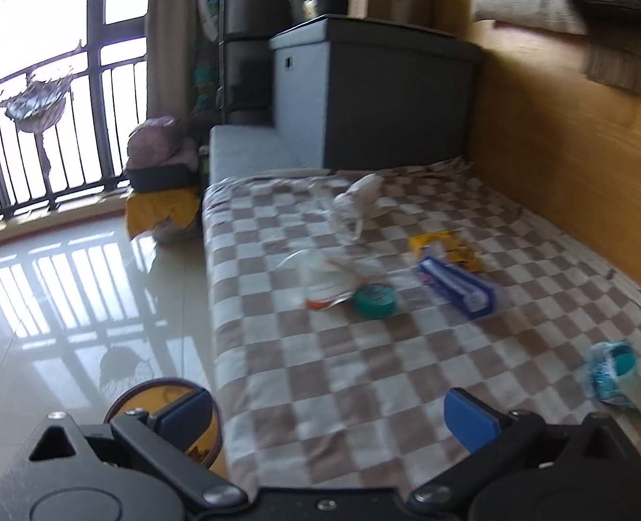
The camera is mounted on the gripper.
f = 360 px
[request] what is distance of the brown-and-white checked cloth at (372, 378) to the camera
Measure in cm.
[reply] 32.1
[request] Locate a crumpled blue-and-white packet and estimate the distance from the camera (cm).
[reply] (614, 373), 25.3 centimeters
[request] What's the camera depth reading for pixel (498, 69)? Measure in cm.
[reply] 64.3
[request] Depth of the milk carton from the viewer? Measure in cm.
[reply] not found
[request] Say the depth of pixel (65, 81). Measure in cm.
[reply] 116.0
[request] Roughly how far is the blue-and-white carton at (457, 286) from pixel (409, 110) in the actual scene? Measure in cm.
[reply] 48.2
